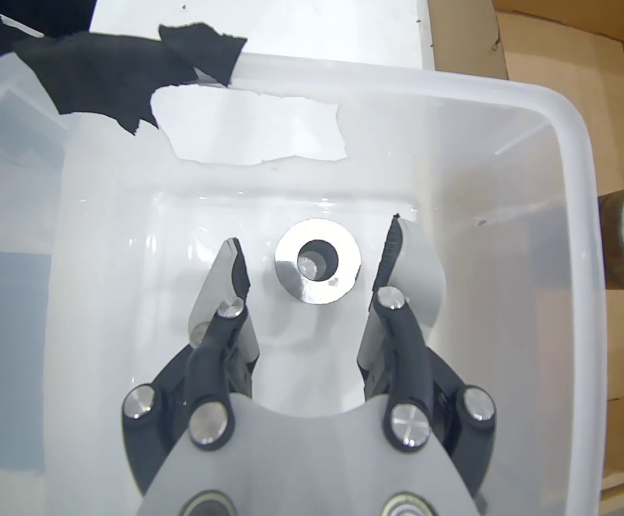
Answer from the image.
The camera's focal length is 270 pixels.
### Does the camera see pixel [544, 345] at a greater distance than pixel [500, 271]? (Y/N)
N.

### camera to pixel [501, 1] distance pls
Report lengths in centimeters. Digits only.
17.4

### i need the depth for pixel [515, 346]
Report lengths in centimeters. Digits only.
10.1

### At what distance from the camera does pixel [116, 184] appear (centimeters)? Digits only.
15.5

